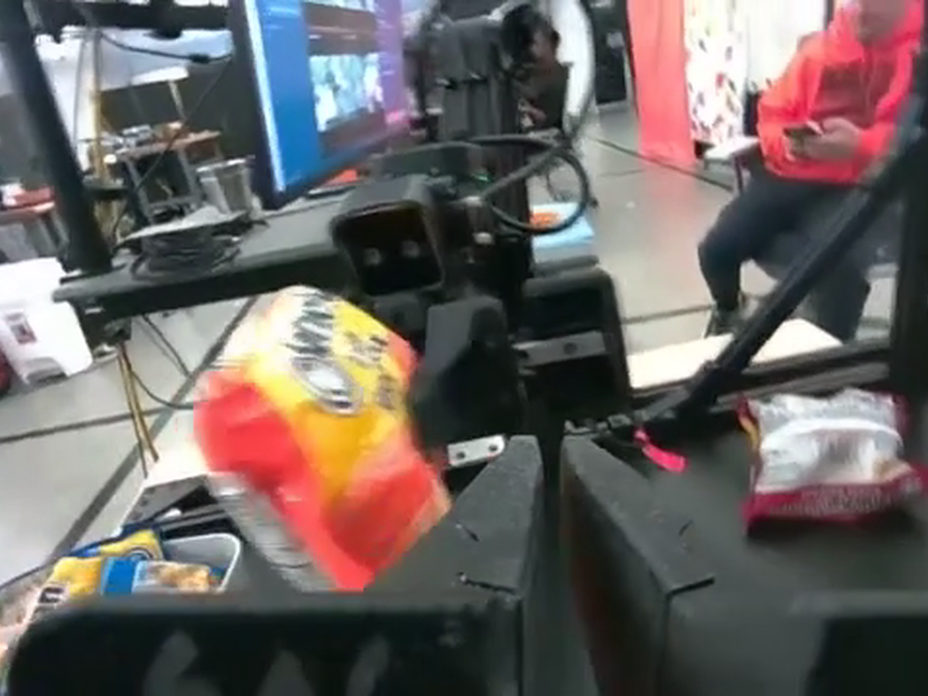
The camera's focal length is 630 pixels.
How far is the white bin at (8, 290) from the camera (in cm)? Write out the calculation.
True span ≈ 62.4 cm
Opposite edges: (6, 266), (43, 375)
Span in the image = sqrt((43 - 6)^2 + (375 - 266)^2) = 115 px
Depth = focal length * true span / span in the image = 630 * 62.4 / 115 = 341.8 cm
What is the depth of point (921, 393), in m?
0.562
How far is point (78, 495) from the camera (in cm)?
237.2
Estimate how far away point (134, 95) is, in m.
4.106
